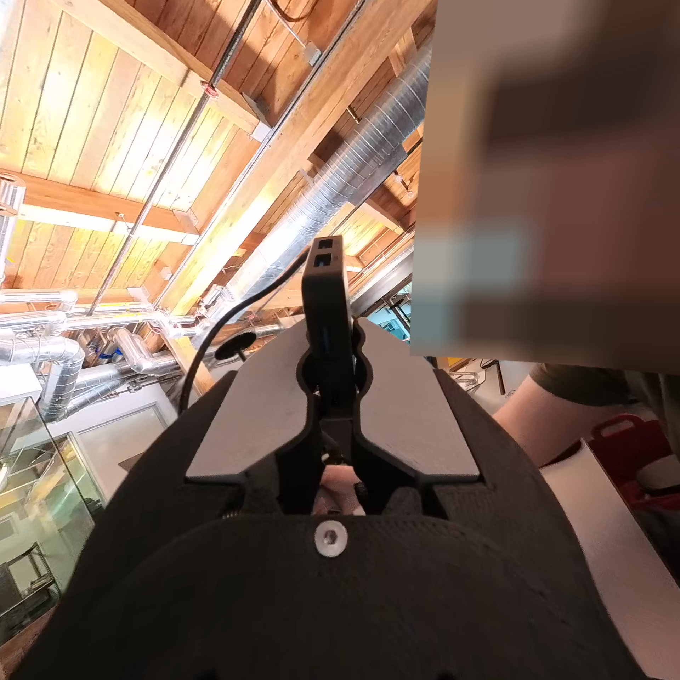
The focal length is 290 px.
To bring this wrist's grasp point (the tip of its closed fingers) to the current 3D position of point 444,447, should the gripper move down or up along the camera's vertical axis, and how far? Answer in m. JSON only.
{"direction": "down", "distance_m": 0.035}

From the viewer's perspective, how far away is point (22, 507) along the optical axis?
12.490 ft

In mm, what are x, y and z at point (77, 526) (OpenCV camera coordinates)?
(-3330, 2369, 3618)

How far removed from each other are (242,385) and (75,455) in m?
4.639

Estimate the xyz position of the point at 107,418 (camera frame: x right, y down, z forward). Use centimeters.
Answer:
(-295.5, 99.7, 362.6)

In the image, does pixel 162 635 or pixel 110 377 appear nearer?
pixel 162 635

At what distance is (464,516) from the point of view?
5.6cm

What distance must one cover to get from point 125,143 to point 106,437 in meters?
3.299

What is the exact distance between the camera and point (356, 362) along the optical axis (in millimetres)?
104

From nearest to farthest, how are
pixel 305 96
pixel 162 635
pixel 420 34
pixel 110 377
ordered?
pixel 162 635 → pixel 305 96 → pixel 420 34 → pixel 110 377

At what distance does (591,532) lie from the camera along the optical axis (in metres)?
0.403

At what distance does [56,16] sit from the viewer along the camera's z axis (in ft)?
4.848

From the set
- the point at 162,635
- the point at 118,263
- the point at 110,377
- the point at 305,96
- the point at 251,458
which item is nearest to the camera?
the point at 162,635

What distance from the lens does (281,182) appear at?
8.572 feet

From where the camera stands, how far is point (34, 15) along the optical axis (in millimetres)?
1436

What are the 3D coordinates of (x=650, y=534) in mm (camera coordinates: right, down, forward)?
(488, 306, 449)

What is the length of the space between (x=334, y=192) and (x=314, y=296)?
2.989 metres

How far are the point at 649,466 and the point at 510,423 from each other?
1.510ft

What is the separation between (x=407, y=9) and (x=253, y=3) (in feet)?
3.561

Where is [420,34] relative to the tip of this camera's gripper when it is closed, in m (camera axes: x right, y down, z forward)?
(0.779, -2.932, 2.600)

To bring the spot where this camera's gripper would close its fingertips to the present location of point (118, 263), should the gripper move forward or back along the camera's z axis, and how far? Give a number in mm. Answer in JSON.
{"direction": "forward", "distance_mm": 2279}

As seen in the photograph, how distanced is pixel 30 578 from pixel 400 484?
7082mm

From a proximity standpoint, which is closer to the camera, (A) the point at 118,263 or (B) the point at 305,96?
(B) the point at 305,96

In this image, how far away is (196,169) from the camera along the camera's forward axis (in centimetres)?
264.1

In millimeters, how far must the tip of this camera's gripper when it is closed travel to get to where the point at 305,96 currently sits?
2839

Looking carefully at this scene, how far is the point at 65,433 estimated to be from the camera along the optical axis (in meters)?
3.270

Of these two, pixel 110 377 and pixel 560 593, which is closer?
pixel 560 593
